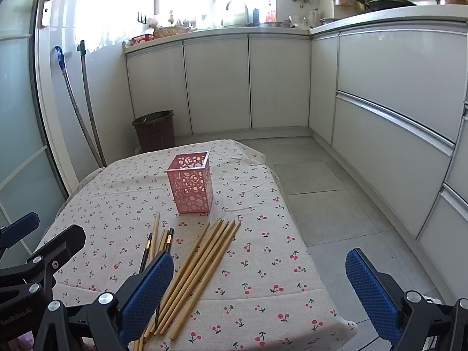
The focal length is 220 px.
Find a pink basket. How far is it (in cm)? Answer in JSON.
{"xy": [189, 173], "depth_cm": 37.1}
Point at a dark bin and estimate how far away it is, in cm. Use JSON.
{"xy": [154, 129], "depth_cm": 104.5}
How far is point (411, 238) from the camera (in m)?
0.602
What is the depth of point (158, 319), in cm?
22.7
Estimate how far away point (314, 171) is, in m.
1.095
